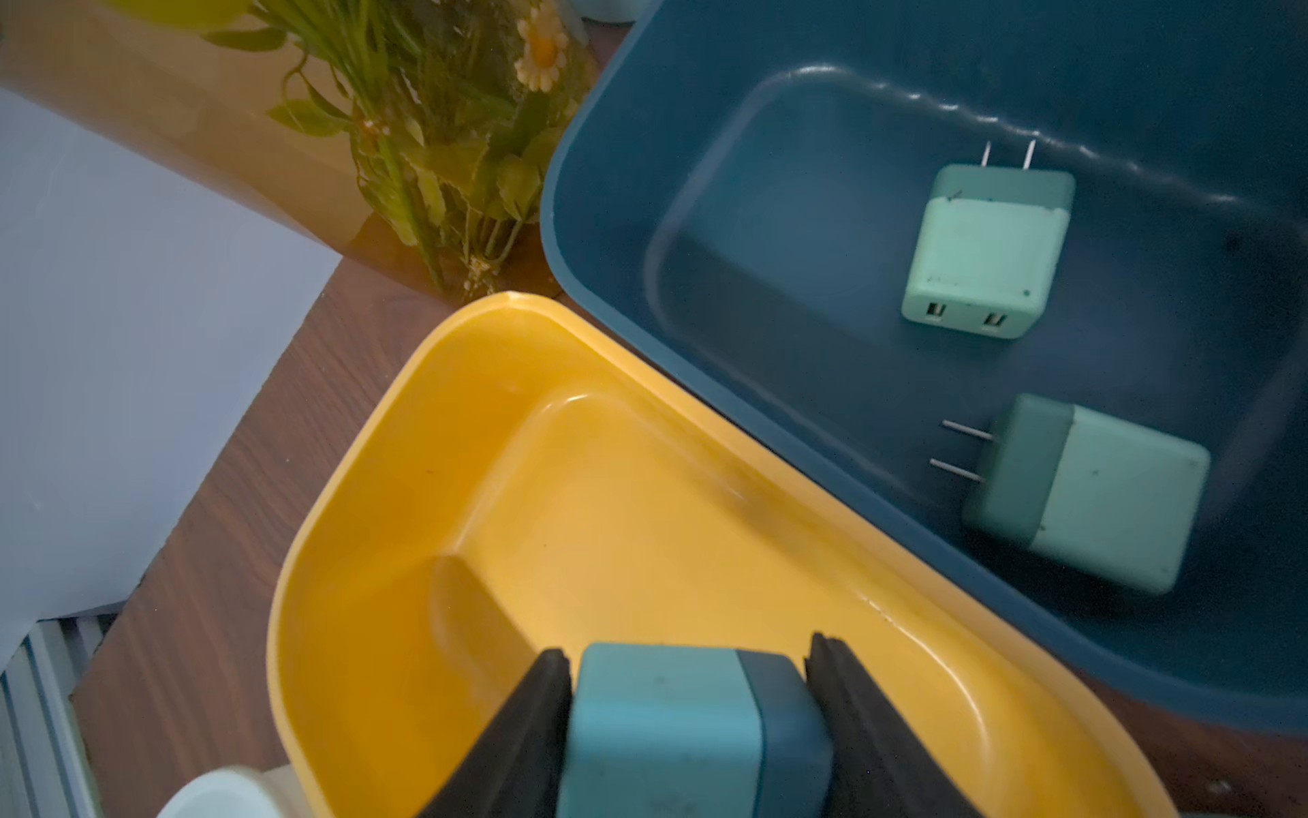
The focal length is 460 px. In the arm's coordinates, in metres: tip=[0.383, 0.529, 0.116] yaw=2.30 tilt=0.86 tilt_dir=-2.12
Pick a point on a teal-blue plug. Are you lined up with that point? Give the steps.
Teal-blue plug: pixel (664, 723)
Where the gripper would land if lowered vertically: (677, 673)
Offset right in the image ~ 0.007 m, ignoring height (the point only appears left of the landing spot because of the viewpoint)
Offset up in the image ~ -0.002 m
Image right, in the arm's axes = (cos(yaw), sin(yaw)) = (cos(2.30), sin(2.30)) = (-0.666, 0.746)
Image up, in the arm's axes = (-sin(yaw), cos(yaw)) = (-0.746, -0.666)
Move = offset right * image right + offset up * image up = 0.007 * (-0.666, 0.746) + (-0.002) * (-0.746, -0.666) = (-0.003, 0.007) m
Target = tip + move = (0.383, 0.529) + (-0.003, 0.007) = (0.380, 0.536) m
Length of the move = sqrt((-0.003)**2 + 0.007**2) = 0.008 m
Lined up (within 0.02 m)? 0.008 < 0.02, so yes
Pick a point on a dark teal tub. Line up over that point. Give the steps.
Dark teal tub: pixel (779, 212)
Where the gripper would land if lowered vertically: (677, 673)
Offset right in the image ~ 0.023 m
Offset up in the image ~ 0.175 m
Image right, in the arm's axes = (cos(yaw), sin(yaw)) = (cos(2.30), sin(2.30)) = (-0.666, 0.746)
Image up, in the arm's axes = (-sin(yaw), cos(yaw)) = (-0.746, -0.666)
Move = offset right * image right + offset up * image up = 0.023 * (-0.666, 0.746) + 0.175 * (-0.746, -0.666) = (-0.146, -0.099) m
Target = tip + move = (0.383, 0.529) + (-0.146, -0.099) = (0.237, 0.430) m
Length of the move = sqrt((-0.146)**2 + (-0.099)**2) = 0.176 m
Lined up to begin with (within 0.02 m)? 0.176 >= 0.02, so no
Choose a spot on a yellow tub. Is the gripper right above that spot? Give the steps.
Yellow tub: pixel (602, 453)
Where the gripper would land if lowered vertically: (677, 673)
Offset right in the image ~ -0.064 m
Offset up in the image ~ 0.071 m
Image right, in the arm's axes = (cos(yaw), sin(yaw)) = (cos(2.30), sin(2.30)) = (-0.666, 0.746)
Image up, in the arm's axes = (-sin(yaw), cos(yaw)) = (-0.746, -0.666)
Move = offset right * image right + offset up * image up = -0.064 * (-0.666, 0.746) + 0.071 * (-0.746, -0.666) = (-0.010, -0.095) m
Target = tip + move = (0.383, 0.529) + (-0.010, -0.095) = (0.373, 0.434) m
Length of the move = sqrt((-0.010)**2 + (-0.095)**2) = 0.096 m
Lined up (within 0.02 m)? 0.096 >= 0.02, so no
